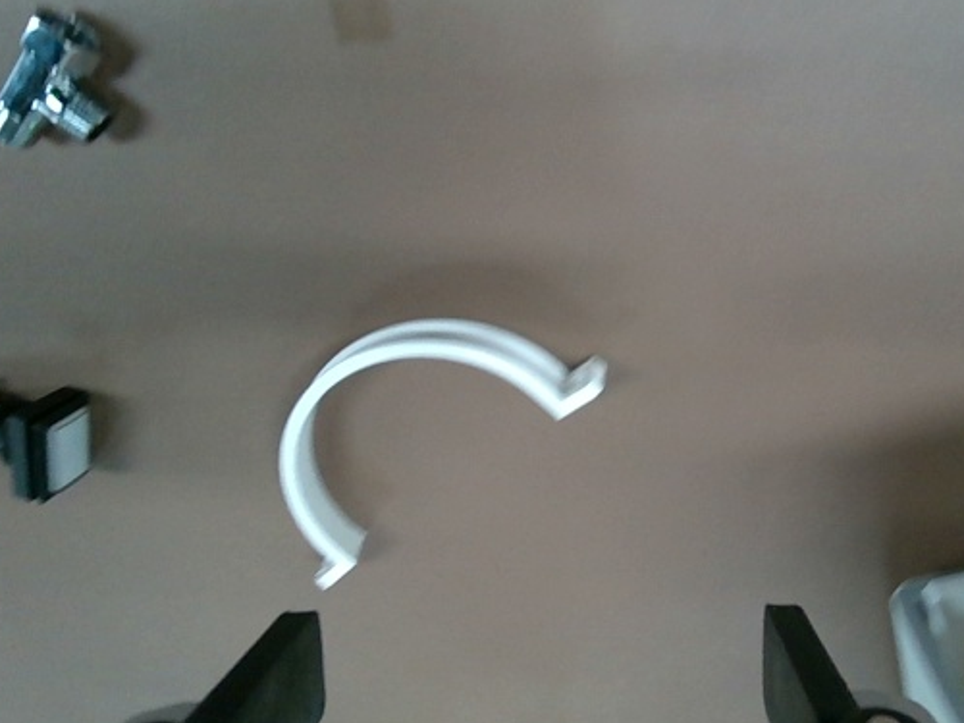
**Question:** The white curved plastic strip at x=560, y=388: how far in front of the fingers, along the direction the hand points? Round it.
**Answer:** 20 cm ahead.

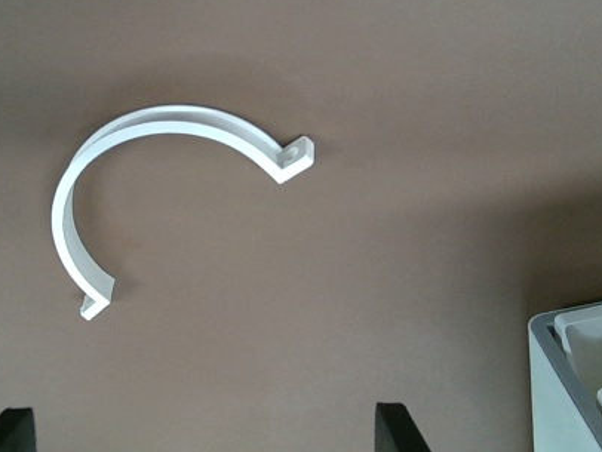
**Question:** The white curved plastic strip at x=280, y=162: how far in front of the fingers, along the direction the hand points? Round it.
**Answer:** 18 cm ahead.

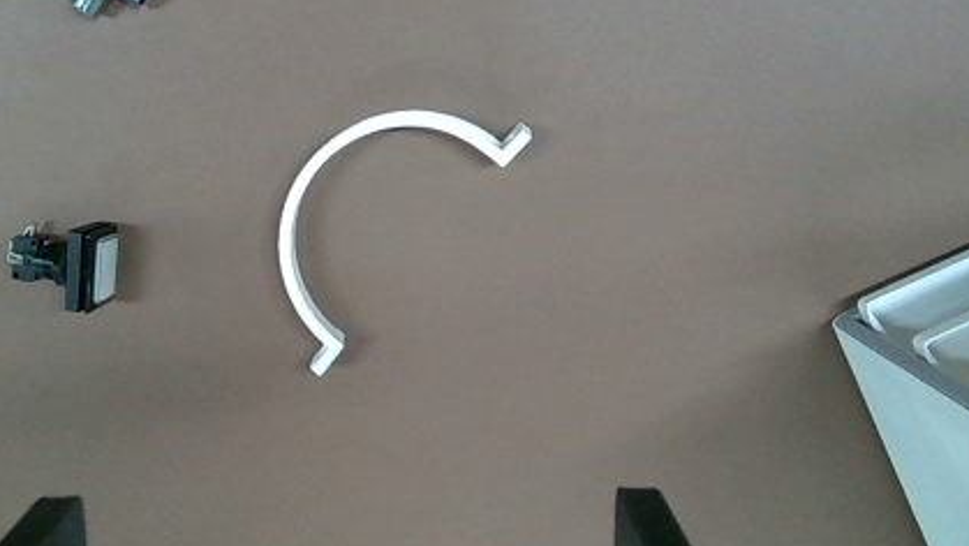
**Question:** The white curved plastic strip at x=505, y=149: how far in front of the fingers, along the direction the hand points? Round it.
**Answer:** 38 cm ahead.

